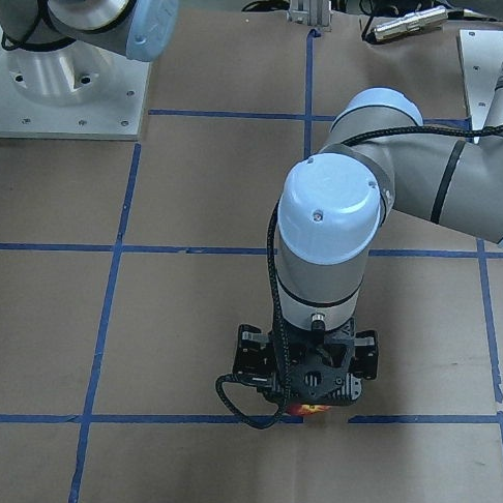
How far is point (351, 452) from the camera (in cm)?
83.4
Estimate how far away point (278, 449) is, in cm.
83.3
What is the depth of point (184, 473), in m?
0.81
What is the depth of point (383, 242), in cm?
98.3
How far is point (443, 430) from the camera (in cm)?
85.9
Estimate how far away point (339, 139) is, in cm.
59.7
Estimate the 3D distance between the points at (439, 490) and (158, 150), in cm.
62.1
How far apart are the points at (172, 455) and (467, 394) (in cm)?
35.5
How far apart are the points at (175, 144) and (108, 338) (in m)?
0.32
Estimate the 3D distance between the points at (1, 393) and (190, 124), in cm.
47.1
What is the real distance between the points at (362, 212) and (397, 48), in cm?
72.9
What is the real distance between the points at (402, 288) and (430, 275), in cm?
4.2
